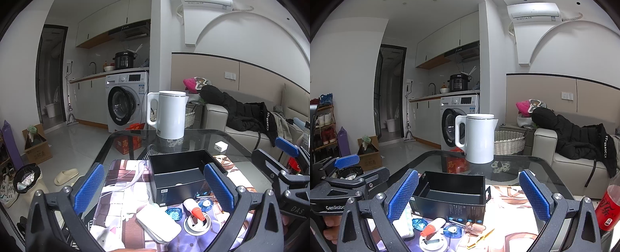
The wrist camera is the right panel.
d(the spot at (394, 87), the spot at (396, 72)) (centimetres): 42
d(the small screwdriver near (473, 229), the spot at (417, 139)) (centimetres): 251
d(the spot at (399, 75), the spot at (424, 90)) (centimetres): 83
